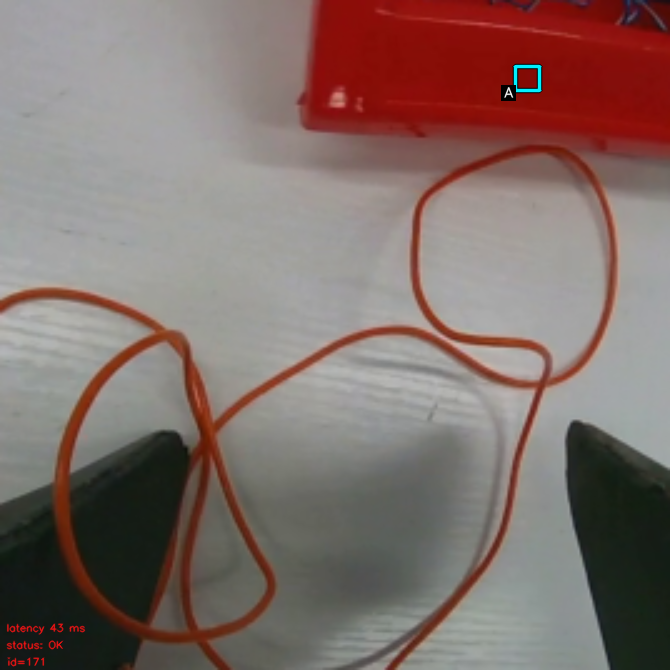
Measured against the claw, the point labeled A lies right.
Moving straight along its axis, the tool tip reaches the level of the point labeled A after 6.2 cm.
